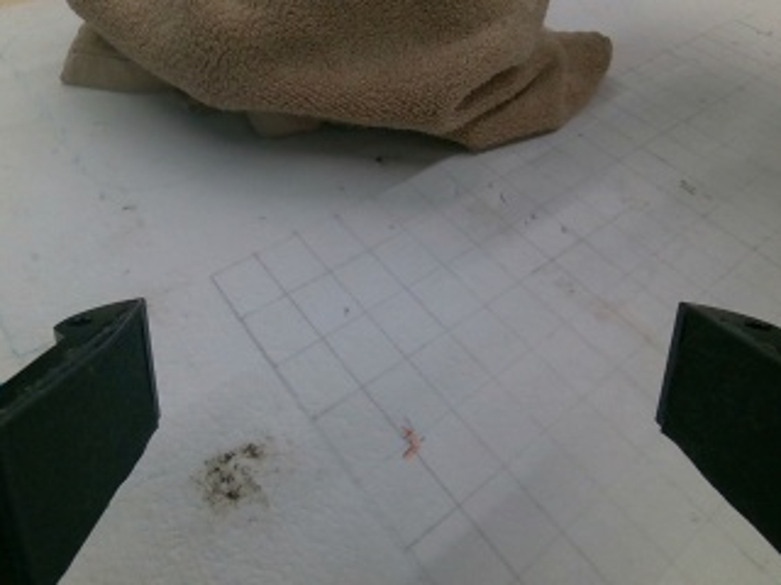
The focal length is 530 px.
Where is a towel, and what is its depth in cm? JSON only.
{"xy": [350, 62], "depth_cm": 22.4}
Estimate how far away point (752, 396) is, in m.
0.076
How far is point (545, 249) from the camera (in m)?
0.223
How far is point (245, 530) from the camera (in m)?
0.150
